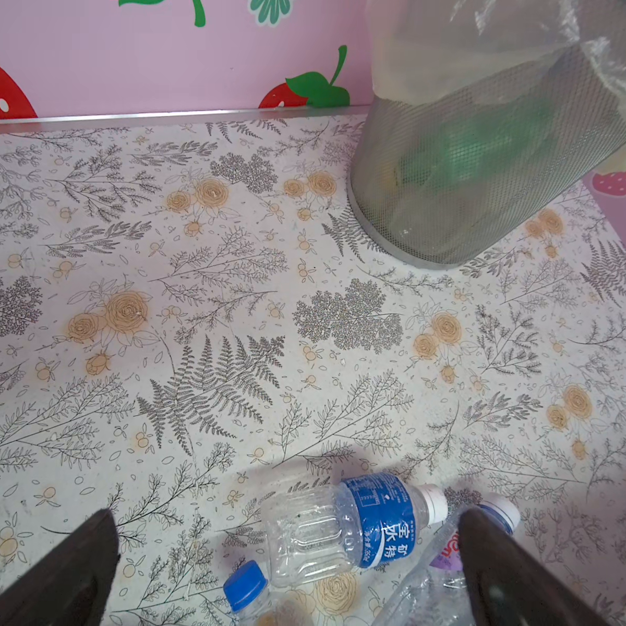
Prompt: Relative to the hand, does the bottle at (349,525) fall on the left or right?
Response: For the bottle at (349,525), it's right.

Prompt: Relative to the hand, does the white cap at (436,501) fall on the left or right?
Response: For the white cap at (436,501), it's right.

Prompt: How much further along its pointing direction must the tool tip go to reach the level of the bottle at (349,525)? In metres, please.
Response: 0.111 metres forward.

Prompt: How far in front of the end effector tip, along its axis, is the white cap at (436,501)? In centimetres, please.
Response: 14.1 centimetres from the fingertips.

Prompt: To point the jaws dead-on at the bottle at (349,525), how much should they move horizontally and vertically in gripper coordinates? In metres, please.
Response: It's 0.042 metres right and 0.160 metres down.

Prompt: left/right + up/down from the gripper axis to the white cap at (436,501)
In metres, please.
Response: Shift 0.122 metres right and 0.173 metres down.

